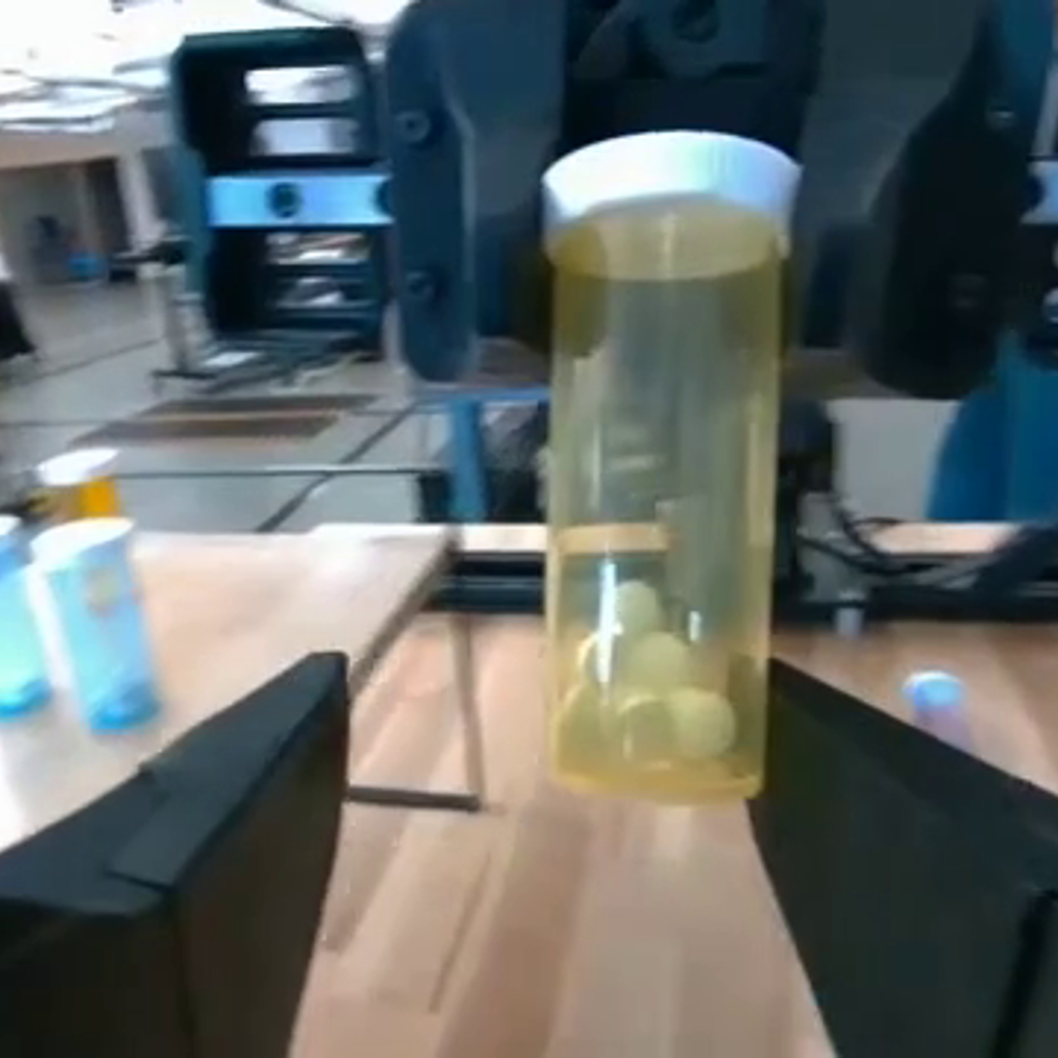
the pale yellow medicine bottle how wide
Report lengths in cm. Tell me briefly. Something like 2.5 cm.
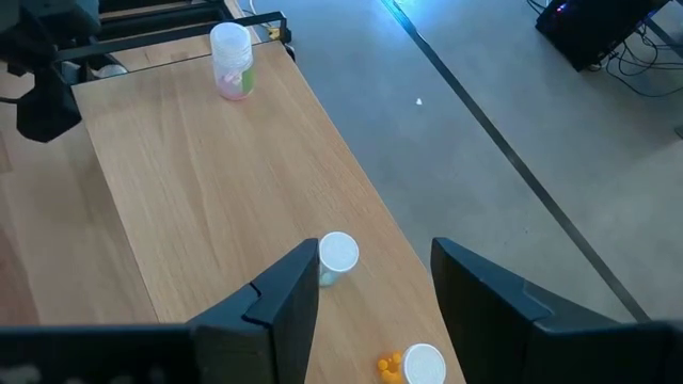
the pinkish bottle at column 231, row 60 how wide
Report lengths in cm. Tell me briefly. Something like 3.4 cm.
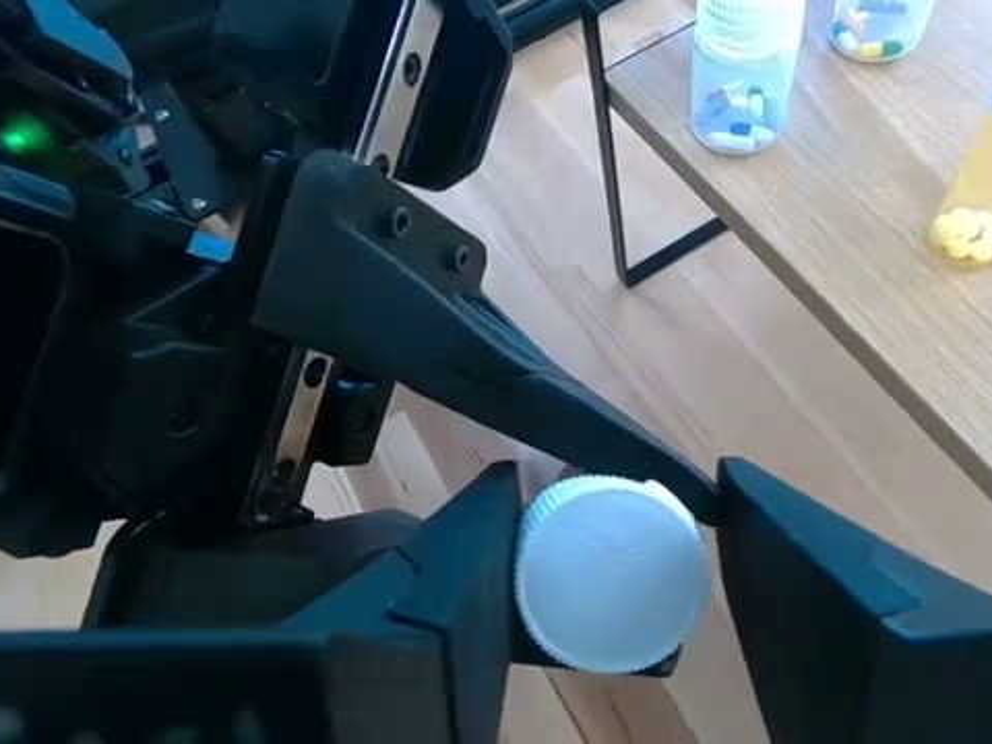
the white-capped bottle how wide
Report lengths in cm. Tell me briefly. Something like 2.5 cm.
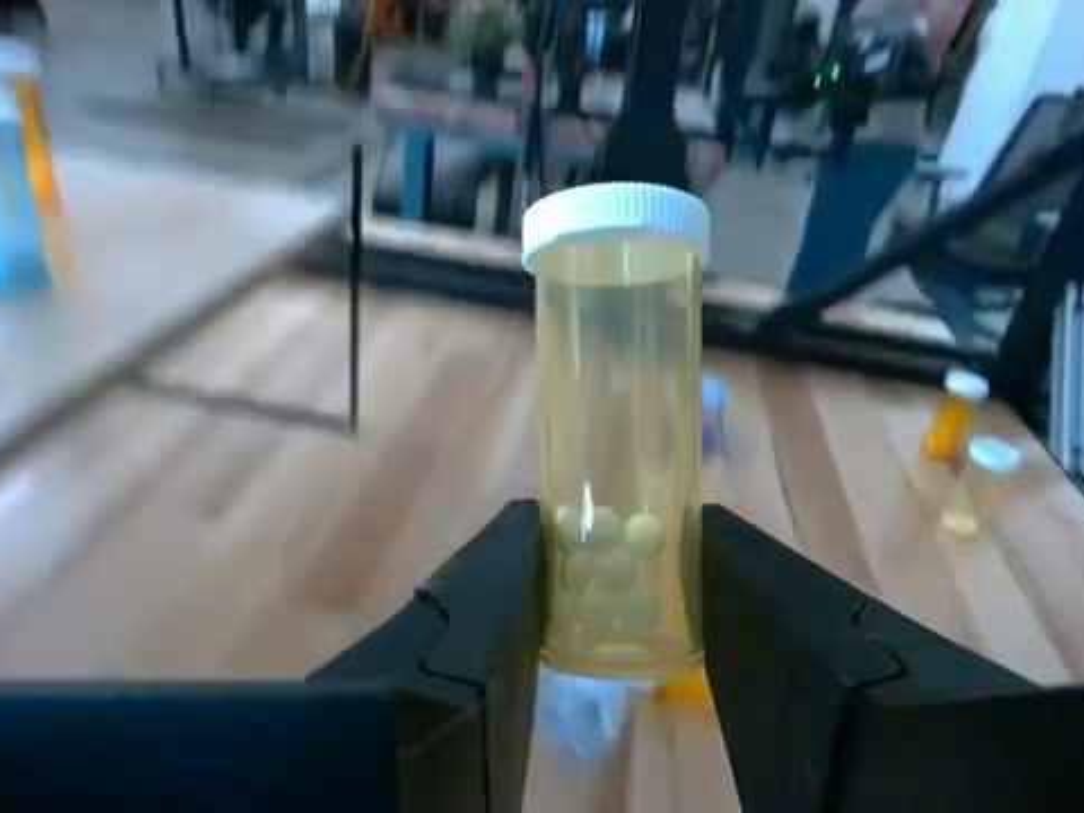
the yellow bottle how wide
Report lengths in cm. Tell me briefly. Something like 2.4 cm.
